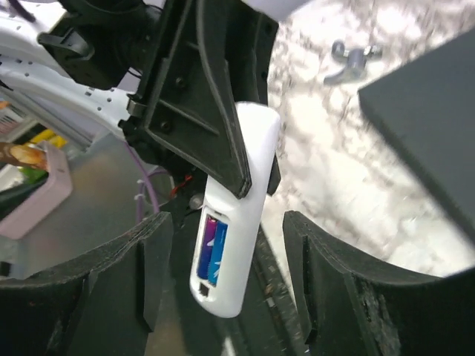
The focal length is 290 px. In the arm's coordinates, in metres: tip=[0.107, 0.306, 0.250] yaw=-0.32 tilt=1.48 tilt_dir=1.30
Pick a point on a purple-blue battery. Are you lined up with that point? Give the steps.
Purple-blue battery: at (210, 228)
Spot straight below the gripper: (323, 303)
Error right in the picture ≈ -0.028 m
Error up in the picture ≈ 0.013 m
Picture right, in the arm's axes = (cos(yaw), sin(yaw)) = (cos(-0.32), sin(-0.32)) = (0.949, -0.315)
Picture up, in the arm's axes = (-sin(yaw), cos(yaw)) = (0.315, 0.949)
Move = error right × picture right + error up × picture up = -0.028 × (0.949, -0.315) + 0.013 × (0.315, 0.949) = (-0.022, 0.021) m
Target = tip + move = (0.107, 0.306) + (-0.022, 0.021) = (0.085, 0.327) m
Distance to move = √((-0.022)² + 0.021²) = 0.030 m
Lined up (within 0.02 m)? 0.030 ≥ 0.02, so no
